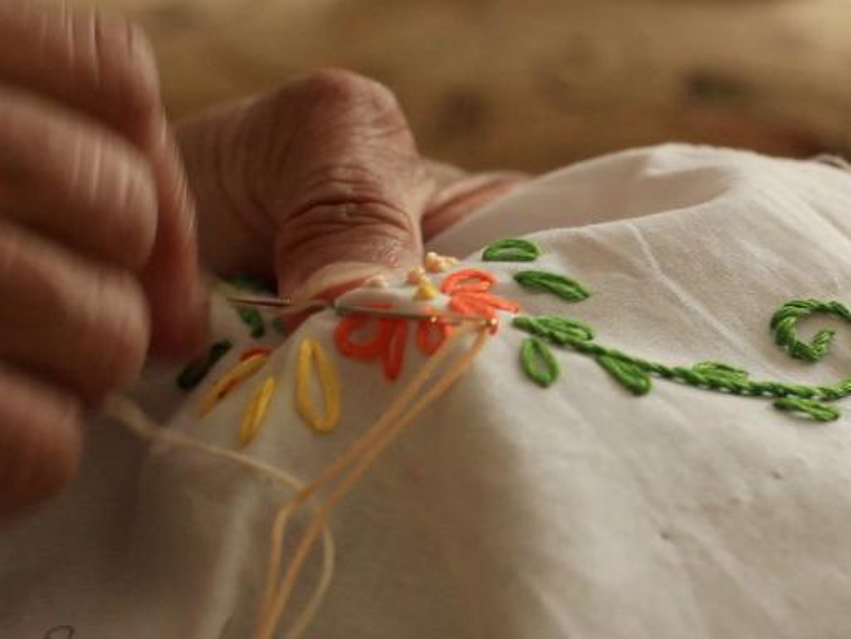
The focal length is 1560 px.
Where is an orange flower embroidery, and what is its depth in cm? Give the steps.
Pixel: (427, 330)
Edges: (343, 353), (497, 295)
Span in the image = √((497 - 343)² + (353 - 295)²) = 165 px
True span ≈ 2.4 cm
Depth = focal length × true span / span in the image = 1560 × 2.4 / 165 = 22.7 cm
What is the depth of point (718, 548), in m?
0.212
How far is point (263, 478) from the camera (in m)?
0.221
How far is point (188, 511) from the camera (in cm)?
22.8
